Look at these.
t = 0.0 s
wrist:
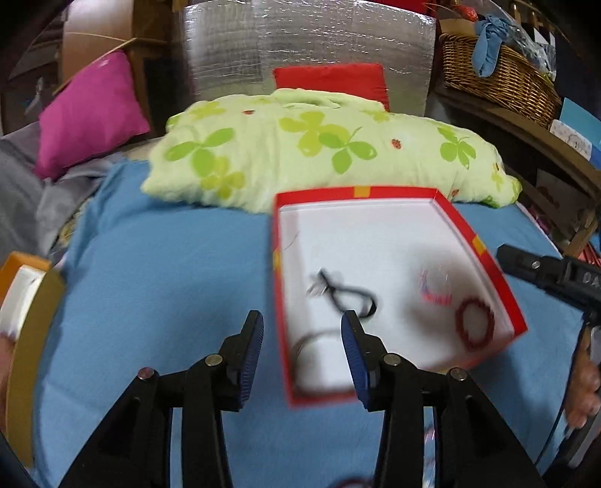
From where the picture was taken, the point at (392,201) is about 33.2 cm away.
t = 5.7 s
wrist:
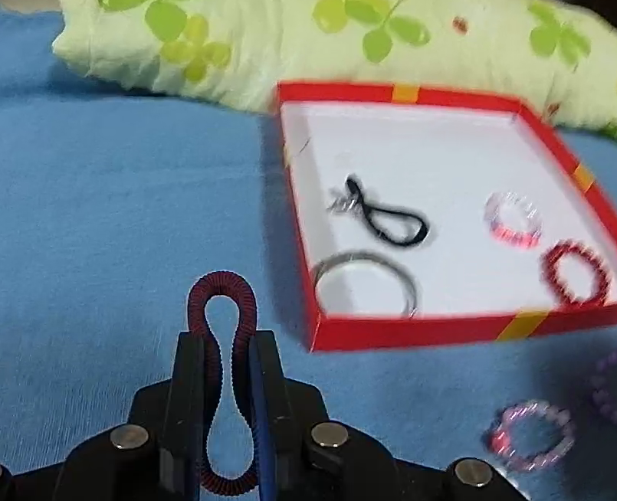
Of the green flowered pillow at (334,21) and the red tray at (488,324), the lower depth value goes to the red tray.
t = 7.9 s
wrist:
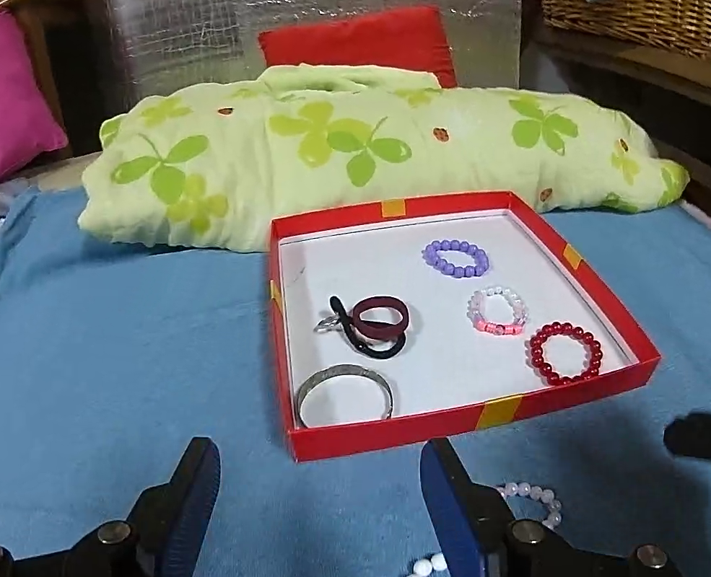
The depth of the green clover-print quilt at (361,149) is 46.5 cm.
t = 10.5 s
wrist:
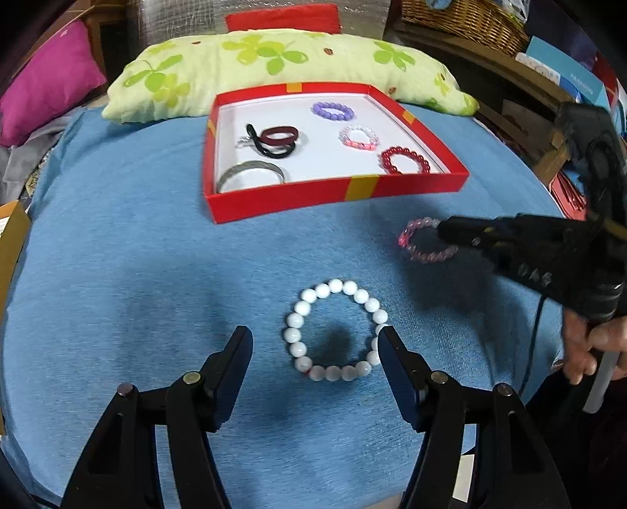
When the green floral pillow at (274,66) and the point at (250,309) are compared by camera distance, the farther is the green floral pillow at (274,66).
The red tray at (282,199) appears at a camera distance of 18.3 cm.
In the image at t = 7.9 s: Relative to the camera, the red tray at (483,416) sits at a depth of 25.1 cm.
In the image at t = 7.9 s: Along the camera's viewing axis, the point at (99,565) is 5.7 cm out.
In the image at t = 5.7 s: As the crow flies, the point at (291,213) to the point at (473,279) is 13.2 cm.
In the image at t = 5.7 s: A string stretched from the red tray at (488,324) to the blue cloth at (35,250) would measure 27.9 cm.
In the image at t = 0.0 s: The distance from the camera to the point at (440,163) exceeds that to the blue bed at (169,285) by 7.3 cm.
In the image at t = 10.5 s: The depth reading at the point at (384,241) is 18.5 cm.
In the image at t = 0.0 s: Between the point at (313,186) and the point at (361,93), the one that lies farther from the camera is the point at (361,93).
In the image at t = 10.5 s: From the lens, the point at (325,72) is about 31.2 cm away.
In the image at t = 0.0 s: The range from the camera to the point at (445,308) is 20.9 cm.
